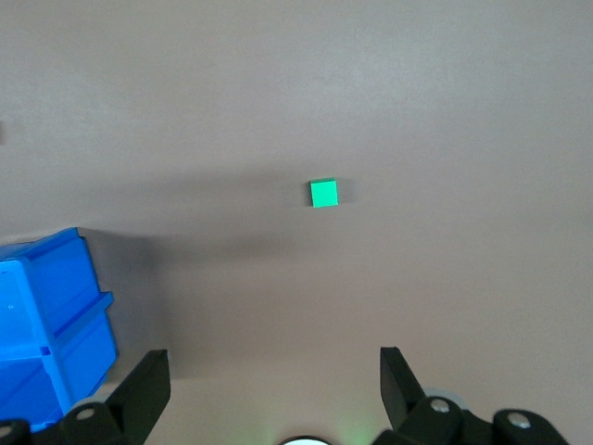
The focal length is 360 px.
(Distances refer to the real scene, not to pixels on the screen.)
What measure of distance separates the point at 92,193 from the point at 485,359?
2.288ft

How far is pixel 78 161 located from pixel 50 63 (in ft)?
0.450

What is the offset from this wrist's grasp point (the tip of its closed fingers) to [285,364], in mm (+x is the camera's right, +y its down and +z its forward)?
(-12, 186, 461)

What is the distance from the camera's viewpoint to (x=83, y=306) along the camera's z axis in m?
0.545

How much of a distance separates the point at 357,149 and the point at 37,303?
462mm

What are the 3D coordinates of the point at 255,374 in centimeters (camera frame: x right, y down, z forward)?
(-7.7, 26.5, 63.2)

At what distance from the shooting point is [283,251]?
0.565 metres

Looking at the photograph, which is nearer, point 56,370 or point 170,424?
point 56,370

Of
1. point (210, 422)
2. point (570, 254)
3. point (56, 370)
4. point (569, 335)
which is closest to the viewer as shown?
point (56, 370)

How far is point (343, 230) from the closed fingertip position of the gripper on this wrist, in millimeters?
399

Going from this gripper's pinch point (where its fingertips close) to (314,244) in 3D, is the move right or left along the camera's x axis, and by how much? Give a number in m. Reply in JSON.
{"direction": "right", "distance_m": 0.035}

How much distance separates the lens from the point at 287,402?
0.648 metres

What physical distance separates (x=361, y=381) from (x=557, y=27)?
1.975 feet

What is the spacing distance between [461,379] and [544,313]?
17.6 centimetres

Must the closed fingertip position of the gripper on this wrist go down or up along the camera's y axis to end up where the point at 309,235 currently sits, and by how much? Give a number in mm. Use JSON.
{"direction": "up", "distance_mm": 43}

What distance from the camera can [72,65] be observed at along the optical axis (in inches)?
19.54

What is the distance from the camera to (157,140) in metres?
0.523

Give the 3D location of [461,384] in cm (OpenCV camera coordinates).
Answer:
(28.6, 28.1, 62.4)

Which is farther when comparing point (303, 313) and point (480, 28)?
point (303, 313)

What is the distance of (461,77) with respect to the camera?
48.4 cm

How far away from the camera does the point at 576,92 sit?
0.484 meters

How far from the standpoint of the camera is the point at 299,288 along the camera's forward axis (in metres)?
0.583

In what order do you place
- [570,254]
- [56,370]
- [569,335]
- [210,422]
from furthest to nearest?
[210,422]
[569,335]
[570,254]
[56,370]

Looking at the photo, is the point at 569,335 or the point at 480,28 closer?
the point at 480,28

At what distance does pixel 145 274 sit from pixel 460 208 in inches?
19.98

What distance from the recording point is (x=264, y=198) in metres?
0.542

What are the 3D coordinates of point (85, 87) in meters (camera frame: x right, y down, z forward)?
(-0.302, -0.194, 0.504)
